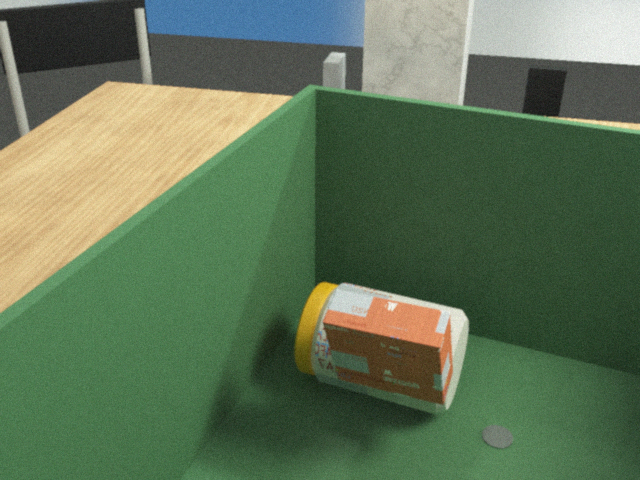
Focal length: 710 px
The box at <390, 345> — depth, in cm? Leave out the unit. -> 47.3
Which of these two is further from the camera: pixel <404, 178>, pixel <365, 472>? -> pixel <404, 178>
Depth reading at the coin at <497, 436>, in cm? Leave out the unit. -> 55.6
